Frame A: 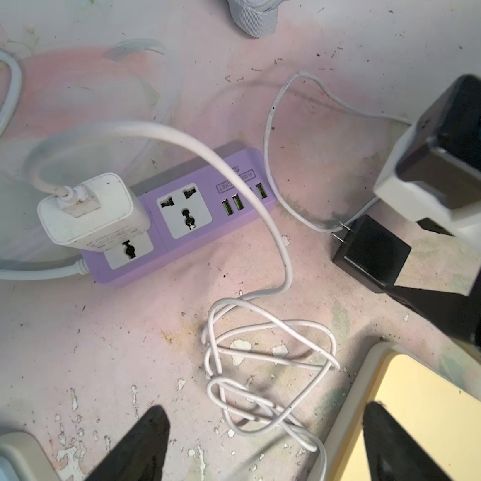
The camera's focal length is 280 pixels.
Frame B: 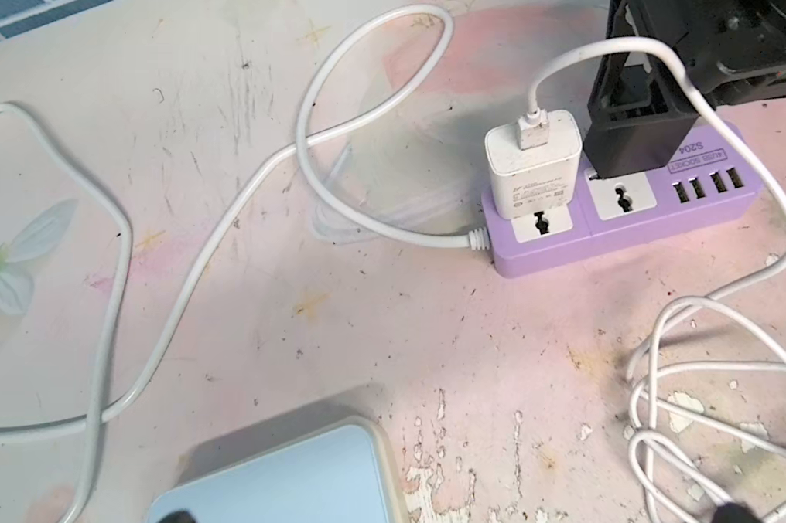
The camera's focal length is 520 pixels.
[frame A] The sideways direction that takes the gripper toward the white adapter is left.
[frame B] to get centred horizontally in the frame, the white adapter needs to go left.
